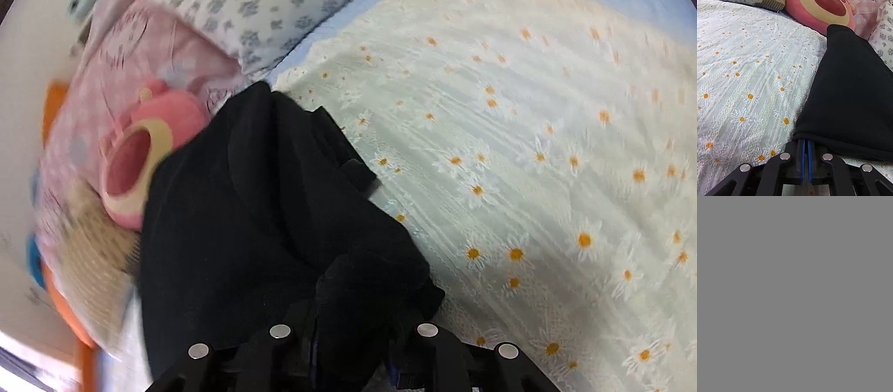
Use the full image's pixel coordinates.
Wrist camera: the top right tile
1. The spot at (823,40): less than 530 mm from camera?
yep
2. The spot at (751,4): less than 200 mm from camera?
nope
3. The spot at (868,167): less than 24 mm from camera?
nope
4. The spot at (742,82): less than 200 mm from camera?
yep
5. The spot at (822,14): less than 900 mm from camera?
yep
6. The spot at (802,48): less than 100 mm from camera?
nope
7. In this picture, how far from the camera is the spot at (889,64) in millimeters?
485 mm
